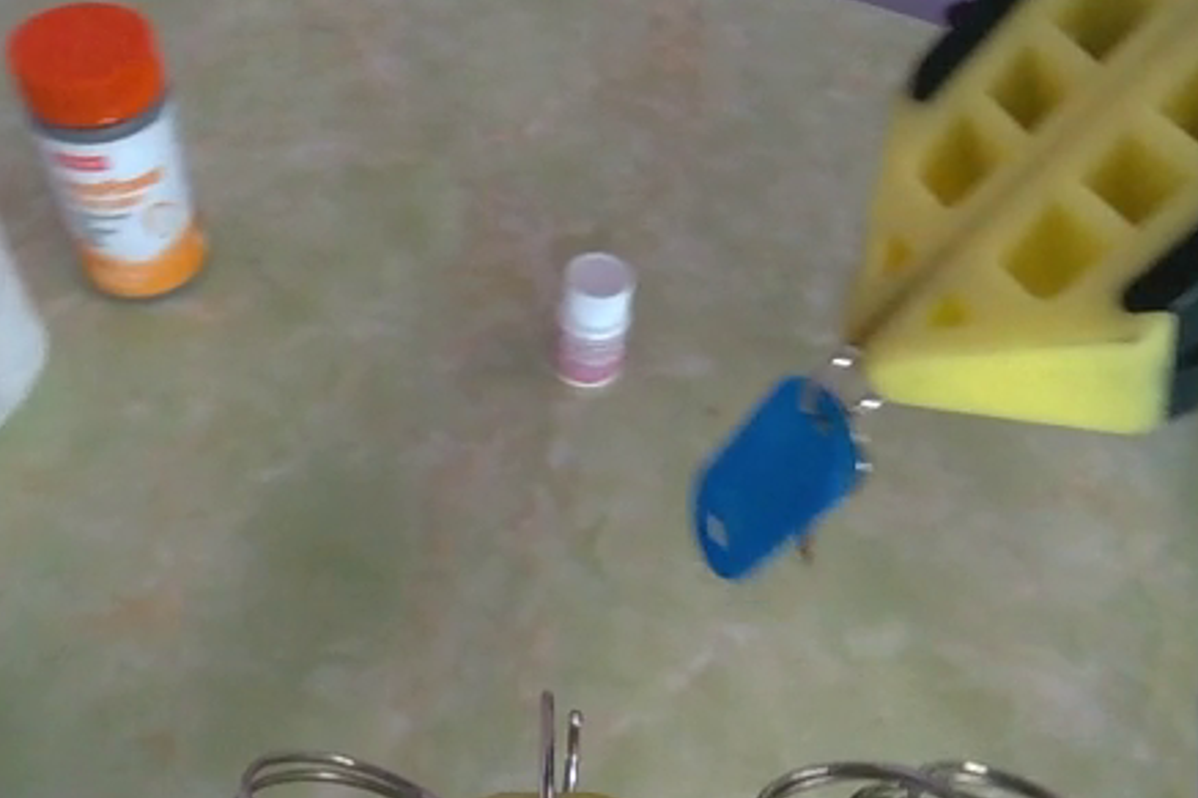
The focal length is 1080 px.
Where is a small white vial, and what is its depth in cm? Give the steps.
Position in the image: (593, 319)
Edges: (586, 388), (601, 252)
Size in pixels = sqrt((601 - 586)^2 + (388 - 252)^2) = 137 px
Physical size: about 5.7 cm
Depth = focal length * physical size / size in pixels = 1080 * 5.7 / 137 = 44.9 cm
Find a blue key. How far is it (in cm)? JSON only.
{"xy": [777, 484], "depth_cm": 17.0}
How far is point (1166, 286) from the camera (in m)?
0.123
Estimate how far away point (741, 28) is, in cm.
61.4
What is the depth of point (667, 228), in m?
0.506
